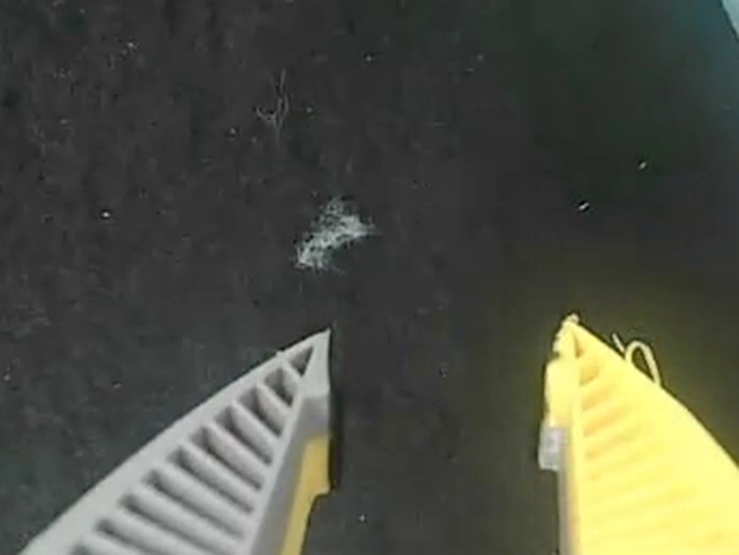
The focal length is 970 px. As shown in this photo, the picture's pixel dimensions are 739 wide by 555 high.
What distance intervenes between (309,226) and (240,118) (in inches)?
1.03

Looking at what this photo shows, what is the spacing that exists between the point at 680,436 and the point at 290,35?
0.123m

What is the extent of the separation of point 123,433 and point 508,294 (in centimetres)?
8.5

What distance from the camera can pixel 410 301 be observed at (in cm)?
20.1

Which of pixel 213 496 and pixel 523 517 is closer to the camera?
pixel 213 496

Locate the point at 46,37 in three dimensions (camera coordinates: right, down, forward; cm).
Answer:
(-6.6, -5.0, 20.5)

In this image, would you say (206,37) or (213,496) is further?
(206,37)

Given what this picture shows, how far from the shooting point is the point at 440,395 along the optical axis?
202mm

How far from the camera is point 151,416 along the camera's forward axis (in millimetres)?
208

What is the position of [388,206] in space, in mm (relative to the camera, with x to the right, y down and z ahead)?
(4, -15, 200)

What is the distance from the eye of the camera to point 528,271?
19.8 cm

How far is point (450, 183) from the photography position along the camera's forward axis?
0.198m

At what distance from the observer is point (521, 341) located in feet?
0.653

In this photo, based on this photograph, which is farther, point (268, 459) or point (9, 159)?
point (9, 159)

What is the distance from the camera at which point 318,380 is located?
125mm

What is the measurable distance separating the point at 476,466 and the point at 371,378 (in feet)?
0.092

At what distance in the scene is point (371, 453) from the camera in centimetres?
20.4

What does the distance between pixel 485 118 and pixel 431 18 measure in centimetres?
2.3

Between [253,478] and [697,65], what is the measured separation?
0.432 ft

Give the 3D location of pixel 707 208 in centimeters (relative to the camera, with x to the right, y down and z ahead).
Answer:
(6.9, -1.4, 19.3)

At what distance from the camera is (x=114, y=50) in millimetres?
203
